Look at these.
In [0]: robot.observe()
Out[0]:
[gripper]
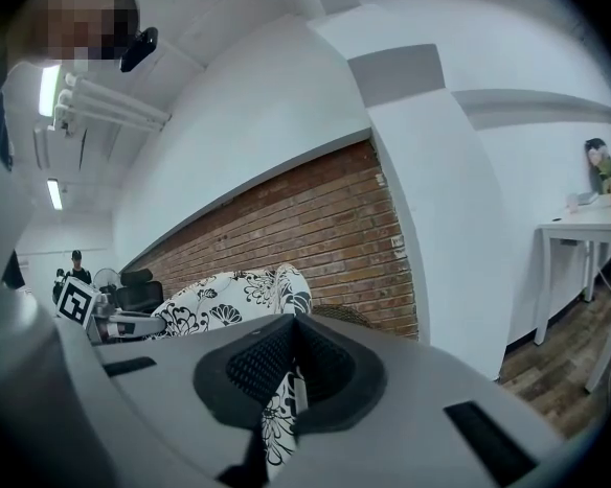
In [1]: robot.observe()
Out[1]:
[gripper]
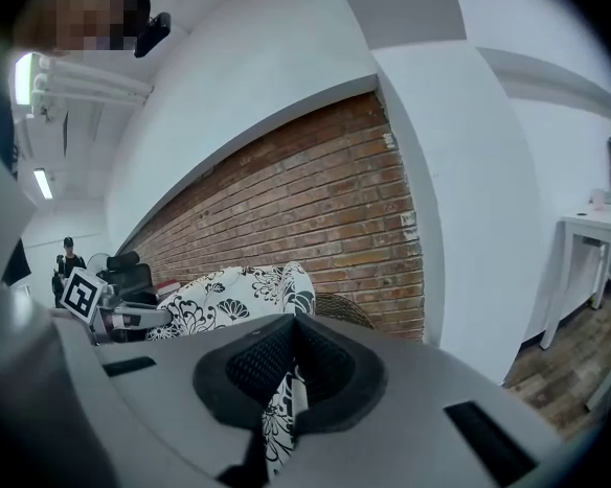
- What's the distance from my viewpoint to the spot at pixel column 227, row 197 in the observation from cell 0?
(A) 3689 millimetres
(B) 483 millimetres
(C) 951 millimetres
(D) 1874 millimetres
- C
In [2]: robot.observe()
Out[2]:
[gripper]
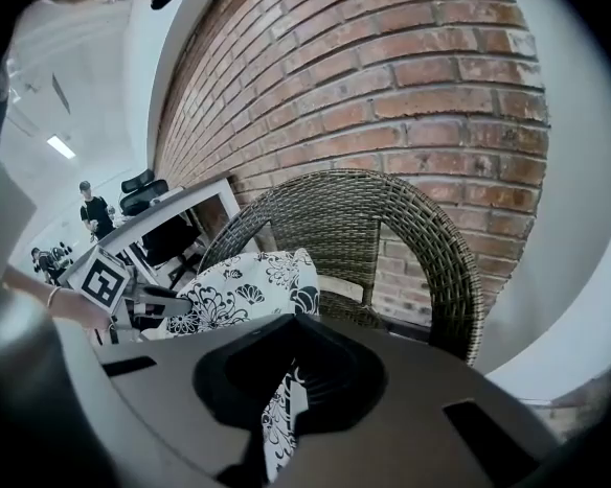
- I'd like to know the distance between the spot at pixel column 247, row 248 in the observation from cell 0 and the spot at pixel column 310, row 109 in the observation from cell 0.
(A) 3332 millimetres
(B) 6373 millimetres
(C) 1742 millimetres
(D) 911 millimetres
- D
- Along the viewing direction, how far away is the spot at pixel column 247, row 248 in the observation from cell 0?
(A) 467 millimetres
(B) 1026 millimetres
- B
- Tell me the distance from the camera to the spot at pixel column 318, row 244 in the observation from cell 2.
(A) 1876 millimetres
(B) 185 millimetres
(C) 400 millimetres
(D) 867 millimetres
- C
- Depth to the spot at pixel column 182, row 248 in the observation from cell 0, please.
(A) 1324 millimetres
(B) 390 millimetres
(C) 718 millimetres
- A
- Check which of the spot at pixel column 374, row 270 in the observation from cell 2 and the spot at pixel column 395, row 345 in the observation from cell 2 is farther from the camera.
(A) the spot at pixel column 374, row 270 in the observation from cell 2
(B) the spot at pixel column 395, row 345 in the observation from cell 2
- A
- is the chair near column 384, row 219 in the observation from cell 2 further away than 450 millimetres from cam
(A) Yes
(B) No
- B
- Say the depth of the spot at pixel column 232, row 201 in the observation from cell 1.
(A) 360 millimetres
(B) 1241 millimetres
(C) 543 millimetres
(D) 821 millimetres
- D
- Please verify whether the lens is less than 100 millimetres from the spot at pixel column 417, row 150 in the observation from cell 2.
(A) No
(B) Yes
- A
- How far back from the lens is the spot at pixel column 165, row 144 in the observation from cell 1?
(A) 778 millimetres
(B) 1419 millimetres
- A
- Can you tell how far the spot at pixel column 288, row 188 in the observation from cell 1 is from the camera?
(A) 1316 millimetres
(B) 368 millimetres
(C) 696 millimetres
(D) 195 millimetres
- C
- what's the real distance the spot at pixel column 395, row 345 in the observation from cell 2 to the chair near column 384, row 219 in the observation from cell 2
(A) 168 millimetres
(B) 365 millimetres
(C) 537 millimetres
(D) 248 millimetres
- D
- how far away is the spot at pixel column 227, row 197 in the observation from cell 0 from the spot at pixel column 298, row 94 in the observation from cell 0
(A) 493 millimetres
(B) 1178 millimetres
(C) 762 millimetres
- C
